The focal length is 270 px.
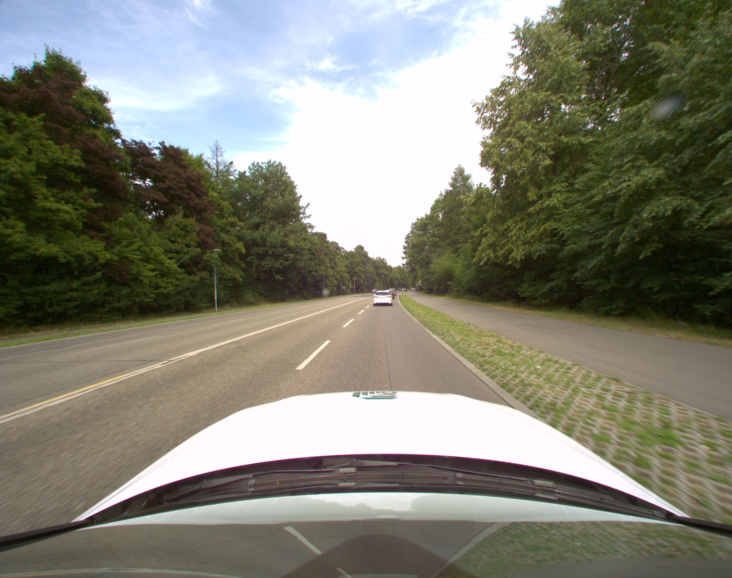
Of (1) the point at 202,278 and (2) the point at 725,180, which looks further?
(1) the point at 202,278

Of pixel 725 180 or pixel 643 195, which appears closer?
pixel 725 180

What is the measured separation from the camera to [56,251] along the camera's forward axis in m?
11.9

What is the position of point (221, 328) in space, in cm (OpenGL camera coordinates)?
(-625, -168, -1147)

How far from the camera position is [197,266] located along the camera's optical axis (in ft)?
74.8

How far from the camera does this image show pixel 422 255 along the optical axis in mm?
52518

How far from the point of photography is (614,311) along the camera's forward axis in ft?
35.6

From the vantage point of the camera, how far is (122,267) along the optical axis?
1565 cm

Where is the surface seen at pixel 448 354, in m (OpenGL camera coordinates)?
(1.77, -1.53, -6.32)

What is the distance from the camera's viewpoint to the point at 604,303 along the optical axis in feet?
38.7

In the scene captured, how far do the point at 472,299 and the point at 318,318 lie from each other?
19.5 m

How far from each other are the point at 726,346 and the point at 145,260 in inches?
1047

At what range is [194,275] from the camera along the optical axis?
73.9ft

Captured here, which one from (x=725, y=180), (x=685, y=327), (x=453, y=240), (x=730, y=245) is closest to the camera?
(x=725, y=180)

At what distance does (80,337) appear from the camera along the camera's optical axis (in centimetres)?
954

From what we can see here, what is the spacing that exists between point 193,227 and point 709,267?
27725 millimetres

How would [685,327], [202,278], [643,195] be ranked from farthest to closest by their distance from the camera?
[202,278], [643,195], [685,327]

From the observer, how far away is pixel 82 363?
5.97 metres

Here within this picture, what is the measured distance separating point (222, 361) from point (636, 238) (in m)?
13.2

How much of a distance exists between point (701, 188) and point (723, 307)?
10.5ft

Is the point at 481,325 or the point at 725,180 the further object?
the point at 481,325

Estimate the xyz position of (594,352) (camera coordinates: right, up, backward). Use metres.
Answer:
(4.78, -1.39, -5.88)

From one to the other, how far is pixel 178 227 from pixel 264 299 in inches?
655
